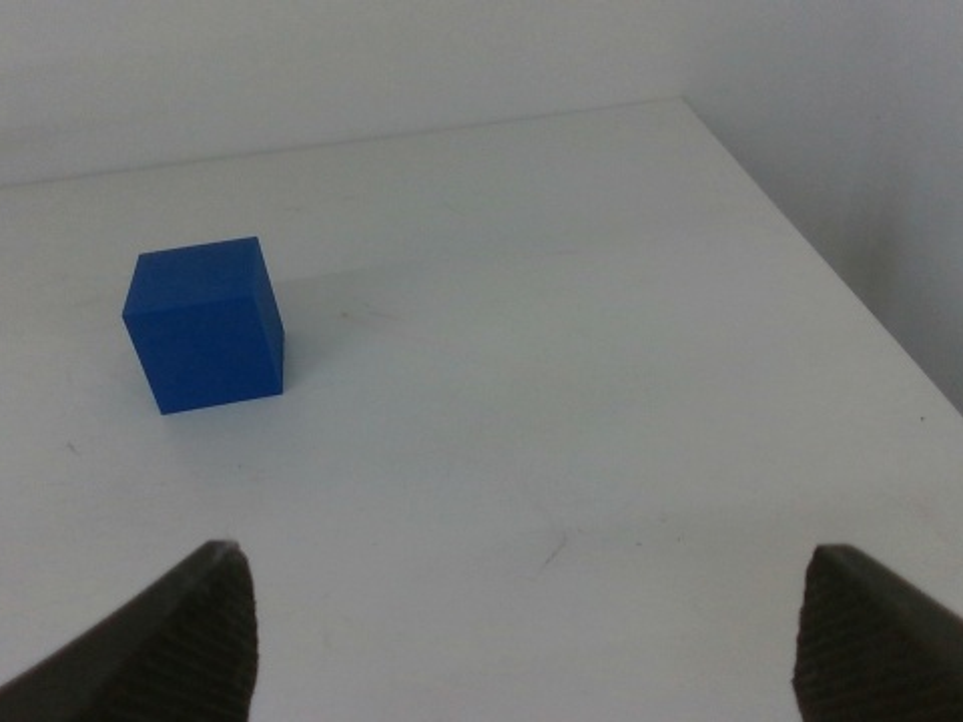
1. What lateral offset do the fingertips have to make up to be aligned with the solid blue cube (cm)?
left 11.7 cm
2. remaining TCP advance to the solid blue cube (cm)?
24.2 cm
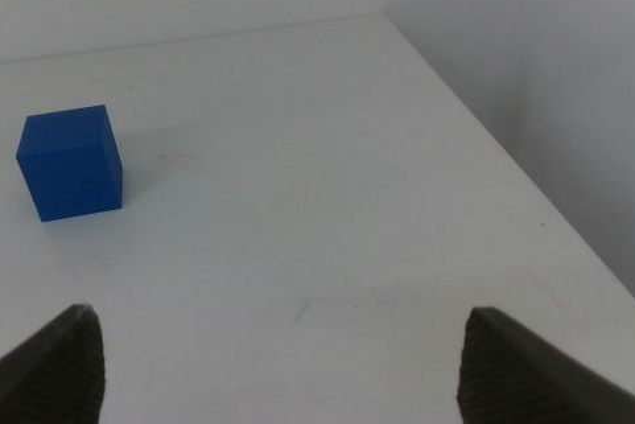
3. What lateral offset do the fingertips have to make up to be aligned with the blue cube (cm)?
left 11.6 cm
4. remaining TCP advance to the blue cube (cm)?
24.3 cm
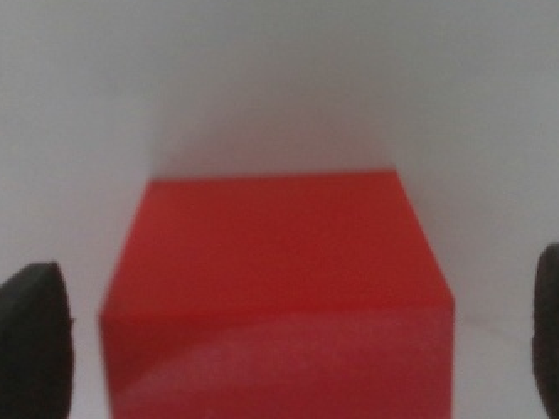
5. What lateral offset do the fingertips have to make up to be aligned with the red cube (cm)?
left 0.7 cm
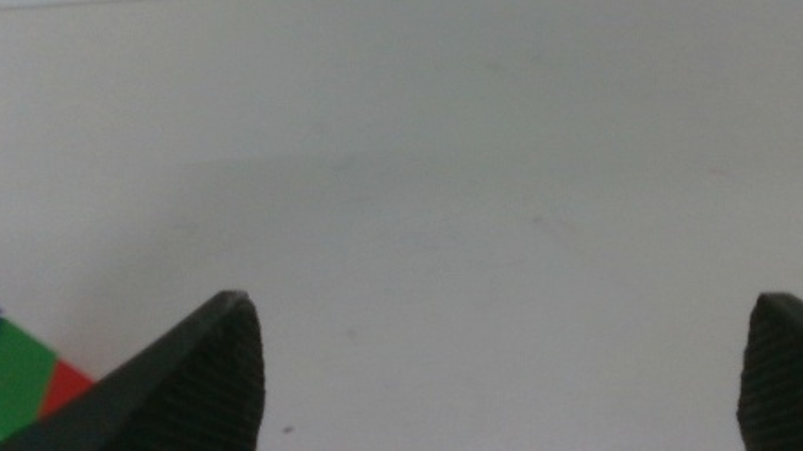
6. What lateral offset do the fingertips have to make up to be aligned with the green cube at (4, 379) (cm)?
left 22.5 cm
